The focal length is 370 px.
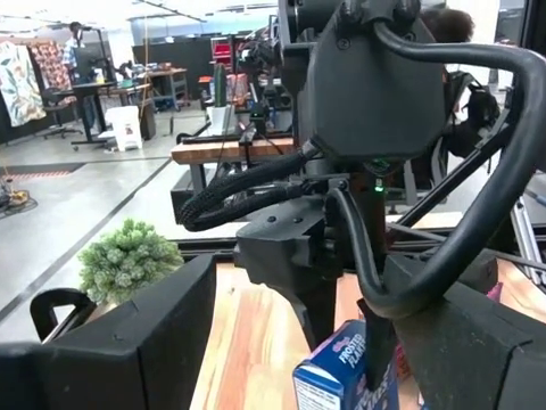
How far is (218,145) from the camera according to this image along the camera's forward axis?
176.1cm

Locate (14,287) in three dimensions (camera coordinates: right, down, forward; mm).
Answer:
(-1693, 540, 2375)

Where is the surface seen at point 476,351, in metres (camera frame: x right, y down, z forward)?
(0.037, 0.027, 0.066)

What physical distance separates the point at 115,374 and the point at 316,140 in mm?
130

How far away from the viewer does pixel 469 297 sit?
7.7 centimetres

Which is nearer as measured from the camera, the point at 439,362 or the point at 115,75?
the point at 439,362

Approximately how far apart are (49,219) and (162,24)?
3.06 metres

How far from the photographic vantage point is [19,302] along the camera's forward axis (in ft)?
7.30

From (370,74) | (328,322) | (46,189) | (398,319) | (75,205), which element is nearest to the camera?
(398,319)

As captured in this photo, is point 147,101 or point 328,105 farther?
point 147,101

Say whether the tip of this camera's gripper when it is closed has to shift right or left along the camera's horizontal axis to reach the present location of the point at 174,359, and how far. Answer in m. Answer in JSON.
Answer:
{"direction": "left", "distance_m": 0.029}

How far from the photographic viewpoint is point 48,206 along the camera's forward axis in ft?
12.06

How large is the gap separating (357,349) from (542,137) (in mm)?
211

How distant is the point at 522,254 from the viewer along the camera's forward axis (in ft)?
2.07

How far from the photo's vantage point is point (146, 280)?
1.797 ft

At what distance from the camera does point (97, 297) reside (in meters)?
0.55

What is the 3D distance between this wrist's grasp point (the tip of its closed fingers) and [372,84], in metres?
0.09

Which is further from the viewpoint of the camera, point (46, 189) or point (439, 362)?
point (46, 189)

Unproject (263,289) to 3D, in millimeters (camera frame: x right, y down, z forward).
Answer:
(-17, 147, 639)

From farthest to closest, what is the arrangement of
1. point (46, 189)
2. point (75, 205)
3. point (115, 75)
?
point (115, 75)
point (46, 189)
point (75, 205)

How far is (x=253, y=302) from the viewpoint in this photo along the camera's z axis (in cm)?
60.7

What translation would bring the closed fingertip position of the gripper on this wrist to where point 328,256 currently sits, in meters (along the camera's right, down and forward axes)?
(0.020, 0.008, 0.090)

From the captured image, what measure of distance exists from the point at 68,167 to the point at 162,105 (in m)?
1.59

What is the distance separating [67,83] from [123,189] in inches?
86.89

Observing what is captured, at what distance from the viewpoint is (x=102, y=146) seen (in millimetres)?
5738

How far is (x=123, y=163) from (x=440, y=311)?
529.7cm

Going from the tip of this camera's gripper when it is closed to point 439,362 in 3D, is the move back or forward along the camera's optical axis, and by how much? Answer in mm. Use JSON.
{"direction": "back", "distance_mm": 32}
